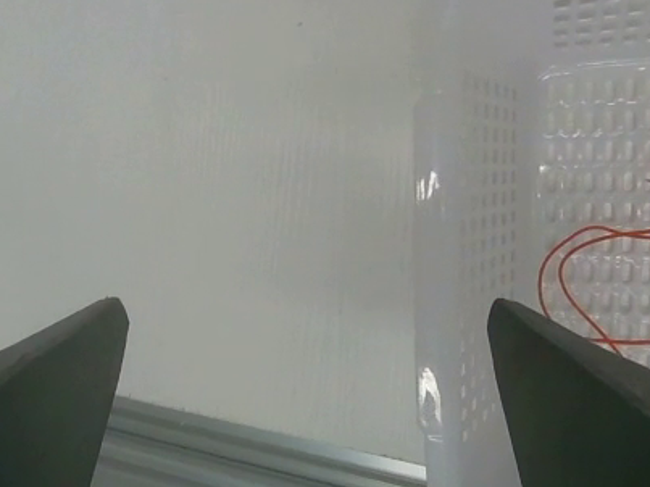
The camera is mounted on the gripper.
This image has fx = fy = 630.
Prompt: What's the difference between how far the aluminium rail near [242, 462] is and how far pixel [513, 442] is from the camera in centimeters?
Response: 28.5

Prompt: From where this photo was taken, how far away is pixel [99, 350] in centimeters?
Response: 13.0

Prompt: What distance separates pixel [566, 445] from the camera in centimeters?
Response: 10.7

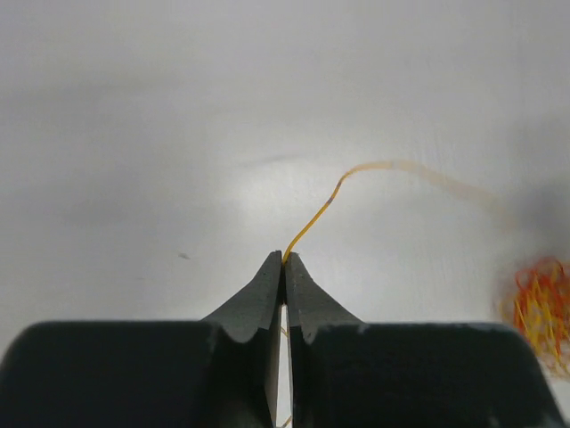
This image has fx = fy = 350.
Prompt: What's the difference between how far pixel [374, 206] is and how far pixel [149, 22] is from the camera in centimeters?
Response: 5.5

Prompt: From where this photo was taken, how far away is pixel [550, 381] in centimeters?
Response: 34.7

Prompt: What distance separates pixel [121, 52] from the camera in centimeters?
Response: 21.6

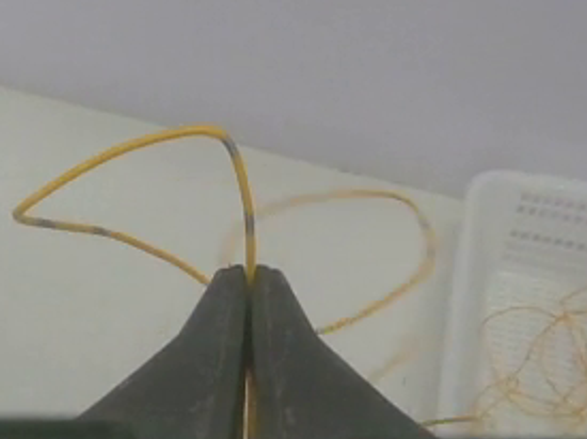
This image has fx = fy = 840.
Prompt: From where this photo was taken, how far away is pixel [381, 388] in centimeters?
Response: 73.8

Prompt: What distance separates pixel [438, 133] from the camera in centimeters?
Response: 85.7

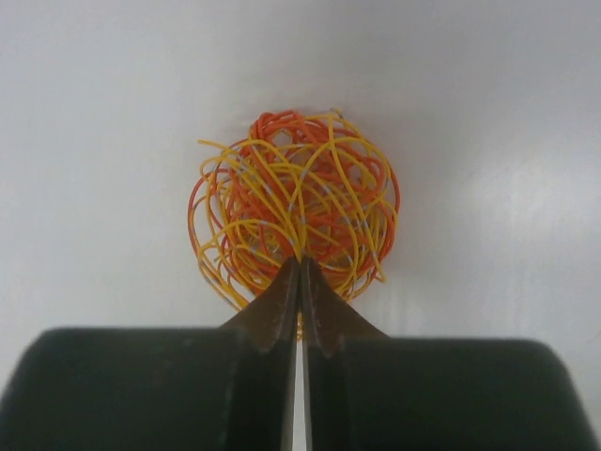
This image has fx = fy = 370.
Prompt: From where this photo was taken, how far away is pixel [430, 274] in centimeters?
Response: 16.2

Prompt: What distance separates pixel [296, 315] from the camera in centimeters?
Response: 9.6

